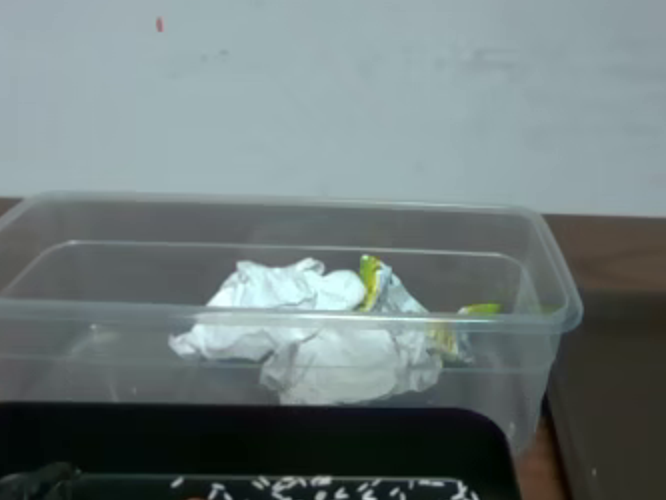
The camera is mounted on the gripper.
The depth of pixel <291, 259> is 0.43 metres.
The camera is separated from pixel <409, 341> by 0.30 metres.
In the comparison between pixel <435, 363> and pixel <141, 163>, the closer to the camera is pixel <435, 363>.
The camera sees pixel <3, 85> at a depth of 0.62 metres.
Seen from the camera, pixel <233, 61> lies at a depth of 0.59 metres.
From where the picture was taken, pixel <273, 295> is about 0.39 metres away.
